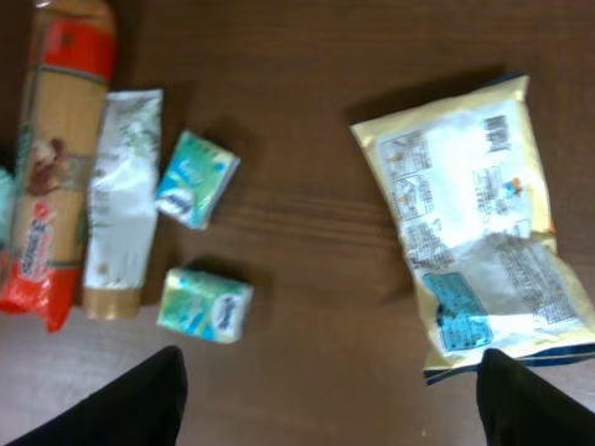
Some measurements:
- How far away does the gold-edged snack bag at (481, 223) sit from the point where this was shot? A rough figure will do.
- approximately 30 centimetres
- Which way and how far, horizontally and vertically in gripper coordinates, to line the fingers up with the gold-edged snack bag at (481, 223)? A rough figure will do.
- 11 centimetres right and 6 centimetres down
